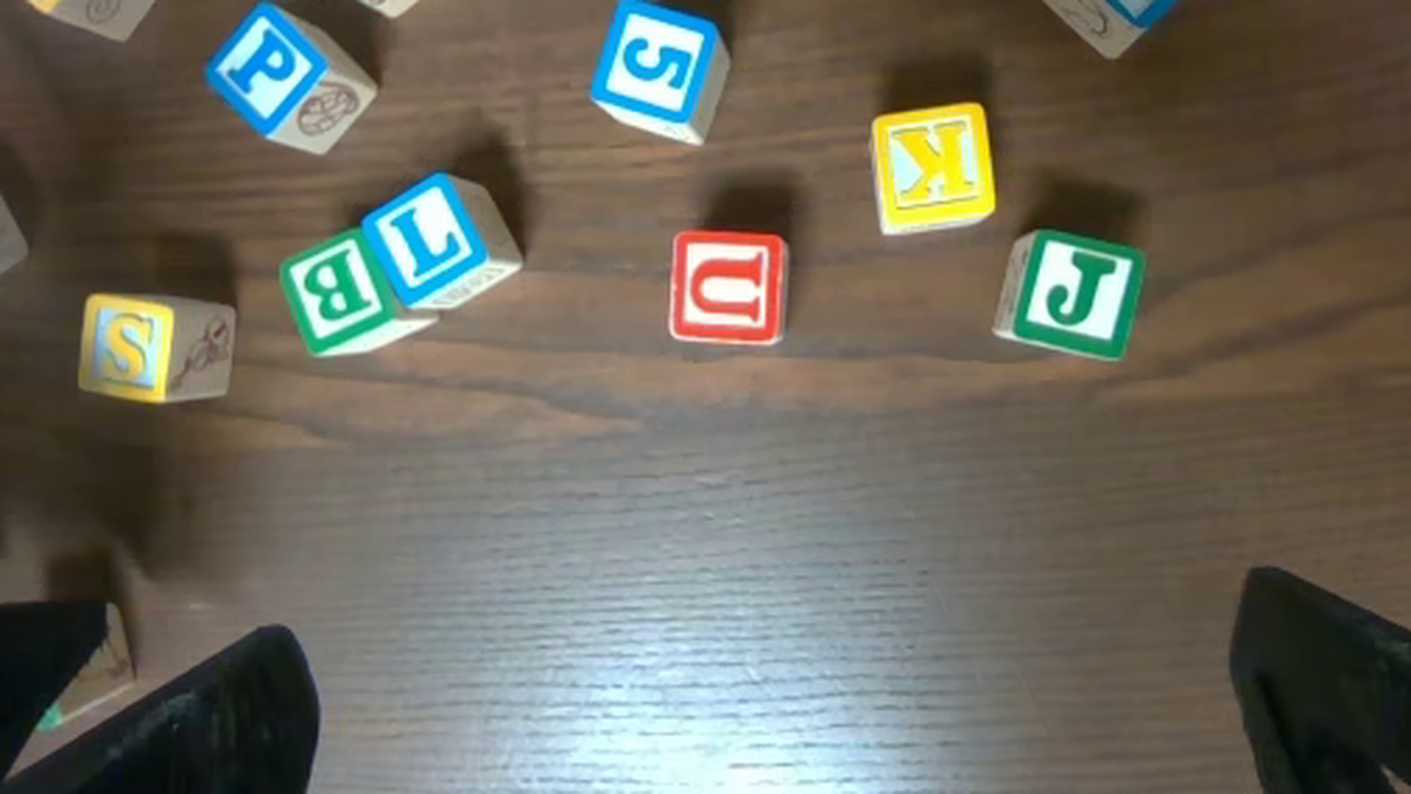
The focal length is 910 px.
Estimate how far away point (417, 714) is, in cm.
30.0
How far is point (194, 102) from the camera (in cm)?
30.3
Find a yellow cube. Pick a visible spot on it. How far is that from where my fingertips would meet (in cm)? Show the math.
Where the fingertips would meet: pixel (738, 675), depth ≈ 9.5 cm
Yellow cube: pixel (931, 141), depth ≈ 24.4 cm
Forward = object depth − fingertip depth = 24.4 − 9.5 = 14.9 cm
Right of the fingertips ≈ 5.2 cm
Down from the fingertips ≈ -8.9 cm
Distance = √(forward² + right² + down²) = √(14.9² + 5.2² + (-8.9)²) = 18.1 cm
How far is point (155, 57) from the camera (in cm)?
30.4
